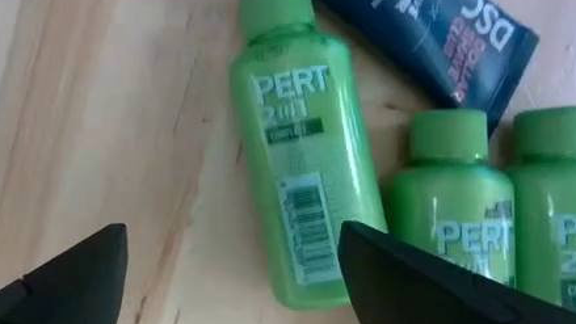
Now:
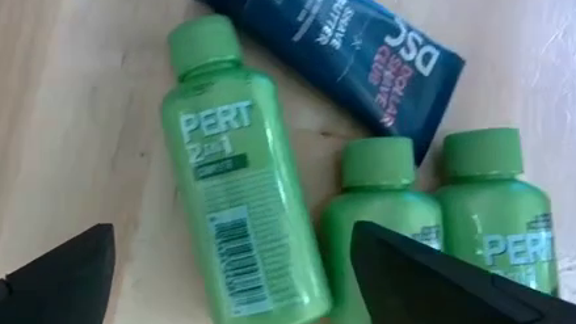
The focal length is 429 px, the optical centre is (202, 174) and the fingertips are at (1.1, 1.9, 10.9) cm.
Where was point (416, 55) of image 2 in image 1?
[491, 29]
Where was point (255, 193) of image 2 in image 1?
[328, 160]
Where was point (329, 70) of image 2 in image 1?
[405, 39]
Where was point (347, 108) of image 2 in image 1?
[416, 80]
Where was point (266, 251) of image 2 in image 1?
[337, 219]
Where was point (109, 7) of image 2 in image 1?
out of view
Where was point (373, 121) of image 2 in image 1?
[443, 94]
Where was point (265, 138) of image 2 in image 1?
[338, 105]
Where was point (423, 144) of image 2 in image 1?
[493, 120]
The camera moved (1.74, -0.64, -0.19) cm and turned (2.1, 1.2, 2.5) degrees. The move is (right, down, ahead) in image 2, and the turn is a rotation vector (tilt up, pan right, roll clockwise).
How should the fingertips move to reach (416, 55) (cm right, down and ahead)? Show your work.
Match in image 1: (491, 29)
Lens distortion: small
Without the rotation = (491, 29) rotated by (-2.1, -1.2, -2.5) degrees = (469, 36)
Parallax in x = 469 - 416 = 53 px
Pixels from centre = 469 - 202 = 267 px
Depth = (focal length * move right - pixels from centre * move ahead) / parallax = (429 * 1.74 - 267 * (-0.19)) / 53 = (746.46 - (-50.73)) / 53 = 797.19 / 53 = 15.0 cm
Right of the camera = (x - centre x) * depth / focal length = (416 - 202) * 15.0 / 429 = 7.5 cm
Down from the camera = (y - centre y) * depth / focal length = (55 - 174) * 15.0 / 429 = -4.2 cm
Offset = (right, down, depth) - fingertips = (7.5, -4.2, 15.0) - (1.1, 1.9, 10.9) = (6.4, -6.1, 4.1) cm
Between the fingers? no
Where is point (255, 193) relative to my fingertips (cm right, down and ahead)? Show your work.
Match in image 1: (328, 160)
Lens distortion: small
Without the rotation = (328, 160) rotated by (-2.1, -1.2, -2.5) degrees = (318, 171)
Parallax in x = 318 - 255 = 63 px
Pixels from centre = 318 - 202 = 116 px
Depth = (focal length * move right - pixels from centre * move ahead) / parallax = (429 * 1.74 - 116 * (-0.19)) / 63 = (746.46 - (-22.04)) / 63 = 768.5 / 63 = 12.2 cm
Right of the camera = (x - centre x) * depth / focal length = (255 - 202) * 12.2 / 429 = 1.5 cm
Down from the camera = (y - centre y) * depth / focal length = (193 - 174) * 12.2 / 429 = 0.5 cm
Offset = (right, down, depth) - fingertips = (1.5, 0.5, 12.2) - (1.1, 1.9, 10.9) = (0.4, -1.4, 1.3) cm
Between the fingers? no
